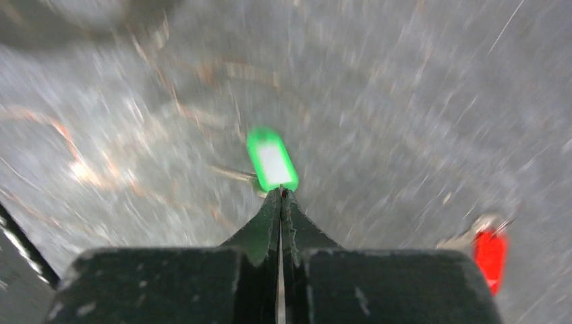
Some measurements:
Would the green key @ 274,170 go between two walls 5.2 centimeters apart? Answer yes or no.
yes
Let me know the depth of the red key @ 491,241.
approx. 20.1 centimeters
